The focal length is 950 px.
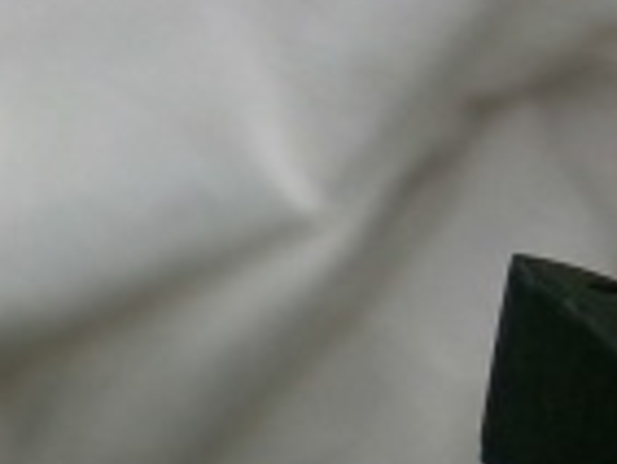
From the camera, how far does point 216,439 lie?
0.147 meters

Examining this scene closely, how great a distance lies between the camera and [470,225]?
0.623 feet

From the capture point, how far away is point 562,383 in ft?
0.299

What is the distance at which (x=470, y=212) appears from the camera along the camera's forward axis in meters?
0.192

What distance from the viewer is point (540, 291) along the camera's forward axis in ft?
0.319

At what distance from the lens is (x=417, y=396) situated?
165 mm

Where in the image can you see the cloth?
[50,41]

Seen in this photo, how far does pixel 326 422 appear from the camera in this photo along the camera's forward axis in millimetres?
157

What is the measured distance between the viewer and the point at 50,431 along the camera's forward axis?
139mm
